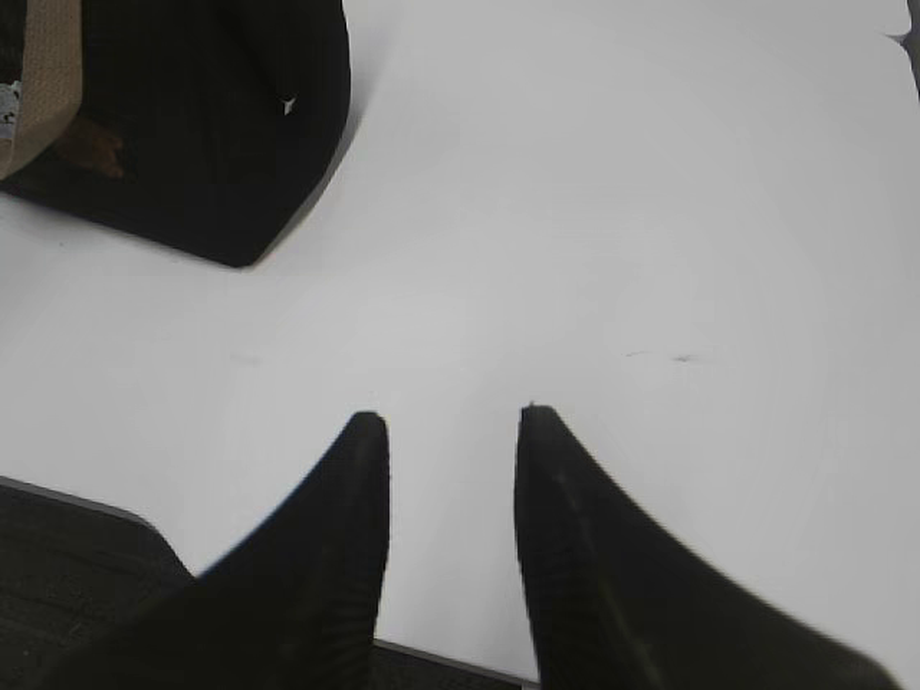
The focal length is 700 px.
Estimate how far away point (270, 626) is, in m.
0.062
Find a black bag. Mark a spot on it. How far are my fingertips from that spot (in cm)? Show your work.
Where the fingertips would meet: pixel (456, 466), depth: about 12.1 cm
Black bag: pixel (206, 130), depth: about 35.3 cm
Forward = object depth - fingertip depth = 35.3 - 12.1 = 23.2 cm
Right of the fingertips: about -12.7 cm
Down from the fingertips: about -11.9 cm
Total distance = sqrt(forward^2 + right^2 + down^2) = sqrt(23.2^2 + (-12.7)^2 + (-11.9)^2) = 29.0 cm
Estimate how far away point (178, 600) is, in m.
0.067
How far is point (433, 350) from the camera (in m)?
0.378
